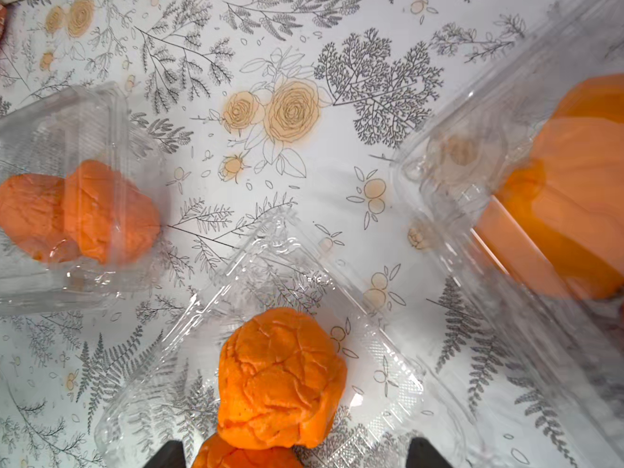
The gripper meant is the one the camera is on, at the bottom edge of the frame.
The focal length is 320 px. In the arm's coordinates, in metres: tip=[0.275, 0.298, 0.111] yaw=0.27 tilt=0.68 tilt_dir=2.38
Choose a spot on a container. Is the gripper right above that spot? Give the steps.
Container: at (81, 251)
Spot straight below the gripper: (343, 403)
Offset right in the image: about -0.176 m
Offset up in the image: about 0.078 m
Image right, in the arm's axes = (cos(yaw), sin(yaw)) = (cos(0.27), sin(0.27)) = (0.964, 0.267)
Image up, in the arm's axes = (-sin(yaw), cos(yaw)) = (-0.267, 0.964)
Move = offset right * image right + offset up * image up = -0.176 * (0.964, 0.267) + 0.078 * (-0.267, 0.964) = (-0.190, 0.028) m
New position = tip + move = (0.275, 0.298) + (-0.190, 0.028) = (0.085, 0.326) m
Length of the move = sqrt((-0.190)^2 + 0.028^2) = 0.192 m
Lined up (within 0.02 m)? 0.192 >= 0.02, so no
